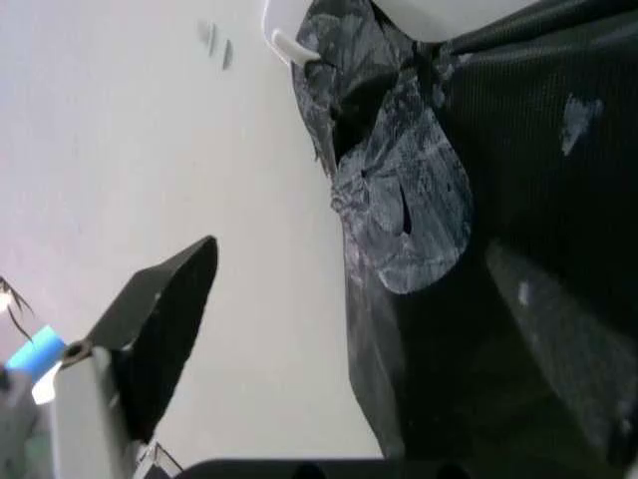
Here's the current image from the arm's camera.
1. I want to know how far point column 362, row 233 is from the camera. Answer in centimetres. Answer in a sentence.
Along the camera's viewing axis, point column 362, row 233 is 14.7 cm out.
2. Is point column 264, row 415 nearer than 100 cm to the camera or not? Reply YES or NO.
YES
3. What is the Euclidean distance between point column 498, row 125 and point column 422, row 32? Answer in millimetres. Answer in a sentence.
The distance separating point column 498, row 125 and point column 422, row 32 is roughly 63 mm.
